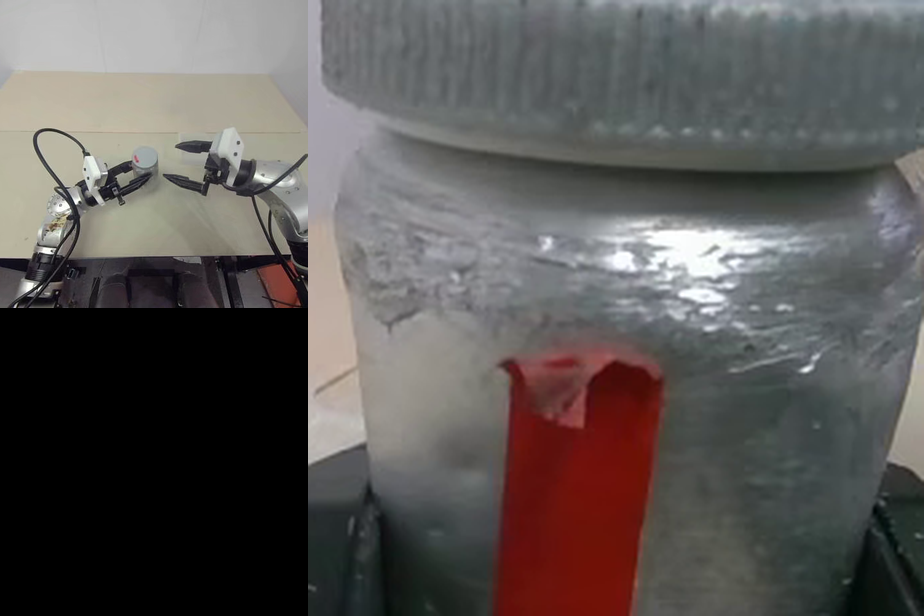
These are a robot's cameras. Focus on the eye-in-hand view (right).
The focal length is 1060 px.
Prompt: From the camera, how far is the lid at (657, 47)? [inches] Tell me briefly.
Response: Depth: 2.4 inches.

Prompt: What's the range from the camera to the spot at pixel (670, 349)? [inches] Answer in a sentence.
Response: The spot at pixel (670, 349) sits about 2.5 inches away.

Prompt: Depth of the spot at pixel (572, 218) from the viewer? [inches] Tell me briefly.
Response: About 2.5 inches from the camera.

